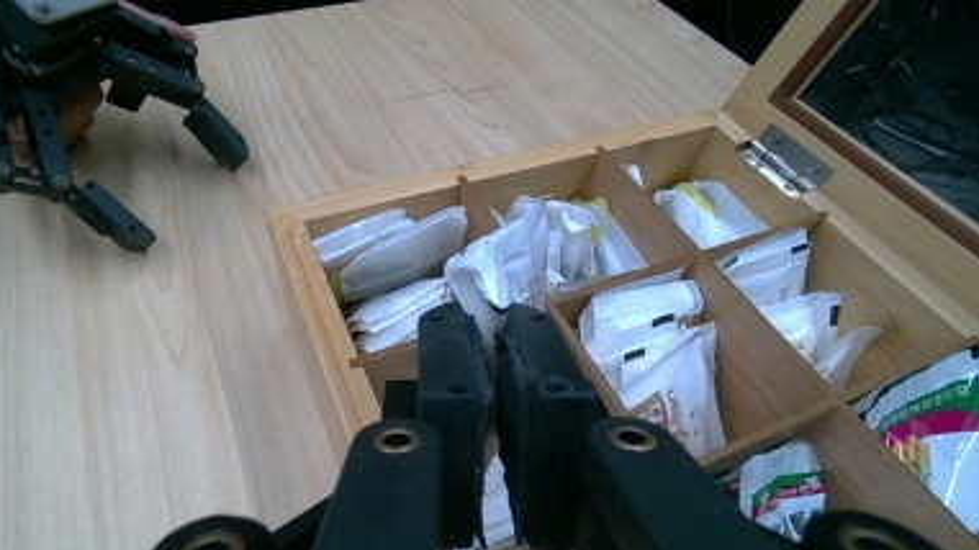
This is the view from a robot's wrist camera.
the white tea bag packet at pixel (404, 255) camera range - 226 mm
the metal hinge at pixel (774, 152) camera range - 261 mm
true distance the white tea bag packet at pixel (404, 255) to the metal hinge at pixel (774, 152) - 183 mm
